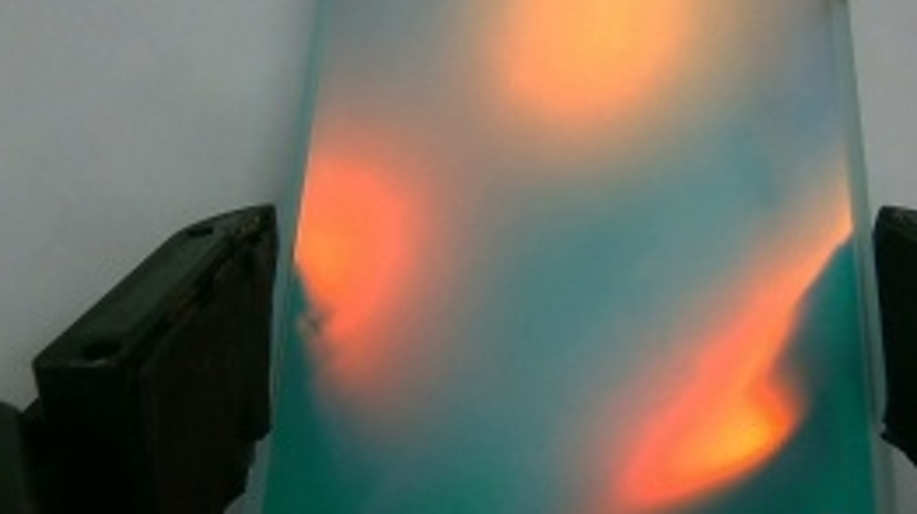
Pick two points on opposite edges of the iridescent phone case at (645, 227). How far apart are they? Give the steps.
Real span ~ 6.4 cm
Edges: (299, 227), (862, 227)
Span in the image = 862 - 299 = 563 px
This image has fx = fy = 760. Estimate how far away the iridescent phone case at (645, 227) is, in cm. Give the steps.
Distance = focal length * real span / span in the image = 760 * 6.4 / 563 = 8.6 cm
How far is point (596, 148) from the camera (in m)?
0.087
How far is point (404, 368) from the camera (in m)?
0.081
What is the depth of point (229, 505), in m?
0.079
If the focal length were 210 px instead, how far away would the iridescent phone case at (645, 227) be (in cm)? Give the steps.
Distance = focal length * real span / span in the image = 210 * 6.4 / 563 = 2.4 cm
